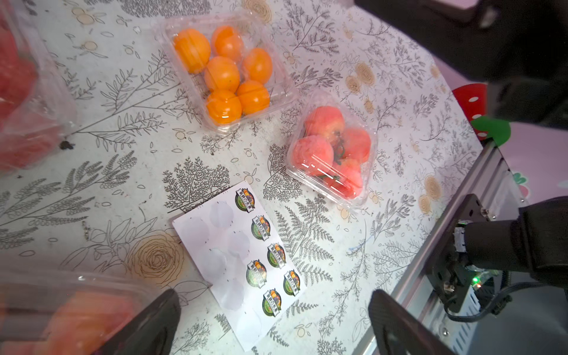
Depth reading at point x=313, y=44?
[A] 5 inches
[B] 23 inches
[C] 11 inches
C
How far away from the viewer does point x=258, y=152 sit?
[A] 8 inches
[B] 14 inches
A
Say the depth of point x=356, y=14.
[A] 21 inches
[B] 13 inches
B
